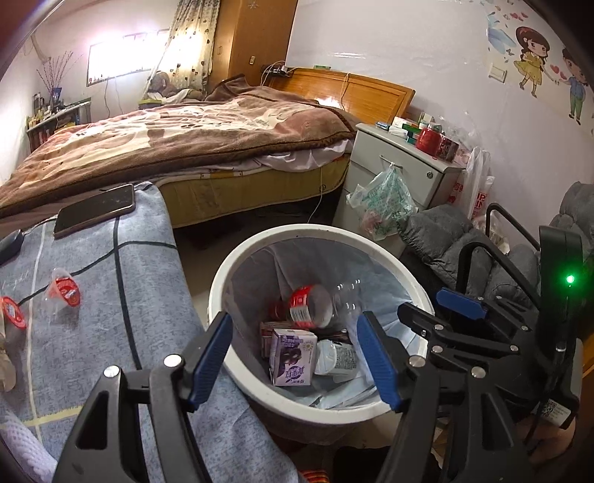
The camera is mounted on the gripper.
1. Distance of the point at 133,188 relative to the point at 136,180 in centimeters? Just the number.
29.7
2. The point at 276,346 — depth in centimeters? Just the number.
26.0
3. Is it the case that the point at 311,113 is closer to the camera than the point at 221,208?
no
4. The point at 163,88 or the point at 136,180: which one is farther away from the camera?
point at 163,88
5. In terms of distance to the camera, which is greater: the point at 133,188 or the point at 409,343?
point at 133,188
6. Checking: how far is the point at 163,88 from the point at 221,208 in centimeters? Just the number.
211.9
